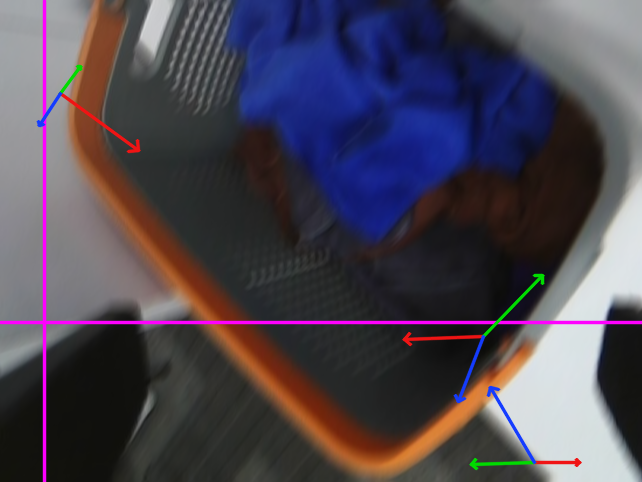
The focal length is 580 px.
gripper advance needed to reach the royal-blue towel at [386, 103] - 30 cm.
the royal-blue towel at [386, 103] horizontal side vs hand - Right.
